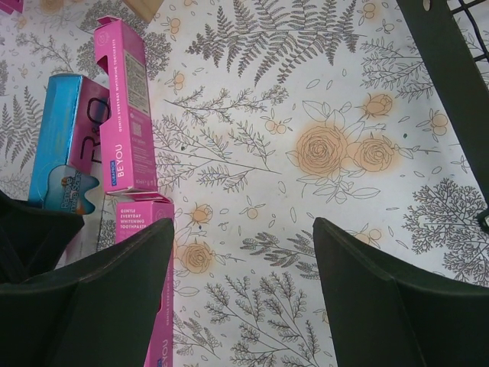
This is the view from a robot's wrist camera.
Input: What's the depth of the pink toothpaste carton at (126,134) in this frame? Measure in cm. Return JSON.
Output: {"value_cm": 25.8}
Input: To center the gripper on the pink toothpaste carton at (126,134), go left or right? Return JSON.
Output: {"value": "left"}
